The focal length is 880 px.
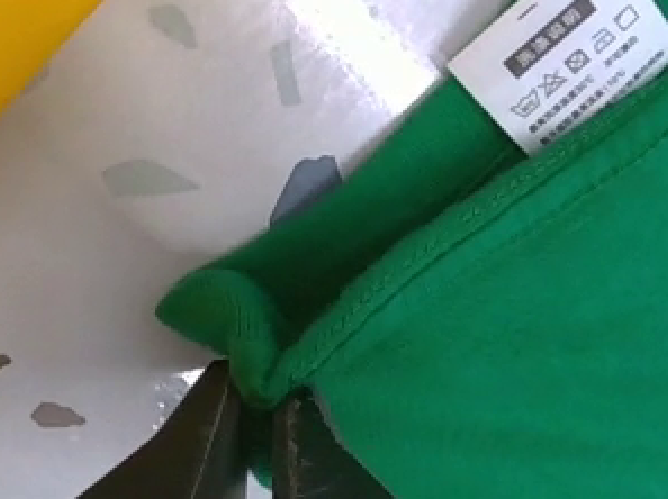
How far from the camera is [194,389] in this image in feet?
0.425

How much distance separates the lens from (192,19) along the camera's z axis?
13.4cm

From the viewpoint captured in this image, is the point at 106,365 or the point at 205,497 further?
the point at 106,365

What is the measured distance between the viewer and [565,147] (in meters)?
0.152

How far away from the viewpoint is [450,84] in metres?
0.148

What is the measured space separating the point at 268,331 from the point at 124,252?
2.7 centimetres

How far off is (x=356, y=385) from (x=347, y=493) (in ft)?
0.221

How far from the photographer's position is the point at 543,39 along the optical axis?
0.146 m

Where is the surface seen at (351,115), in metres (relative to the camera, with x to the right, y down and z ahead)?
(0.003, -0.022, 0.146)

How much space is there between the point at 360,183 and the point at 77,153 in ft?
0.153

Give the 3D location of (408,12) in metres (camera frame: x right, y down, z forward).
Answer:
(0.012, -0.039, 0.143)

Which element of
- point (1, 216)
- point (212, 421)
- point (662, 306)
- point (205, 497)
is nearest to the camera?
point (205, 497)

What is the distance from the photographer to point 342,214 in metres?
0.150

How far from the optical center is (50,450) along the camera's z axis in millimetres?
154

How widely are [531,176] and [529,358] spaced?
3.7 centimetres

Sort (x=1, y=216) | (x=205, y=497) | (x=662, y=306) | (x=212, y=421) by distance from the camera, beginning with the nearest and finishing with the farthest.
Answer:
(x=205, y=497)
(x=212, y=421)
(x=1, y=216)
(x=662, y=306)

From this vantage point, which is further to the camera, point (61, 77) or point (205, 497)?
point (61, 77)

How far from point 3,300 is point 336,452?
0.068 metres

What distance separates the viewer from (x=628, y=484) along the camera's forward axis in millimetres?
188

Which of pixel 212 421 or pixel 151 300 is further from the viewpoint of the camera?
pixel 151 300

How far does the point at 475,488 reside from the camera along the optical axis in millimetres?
176

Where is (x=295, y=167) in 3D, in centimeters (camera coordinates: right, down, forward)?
(-0.6, -1.4, 14.7)
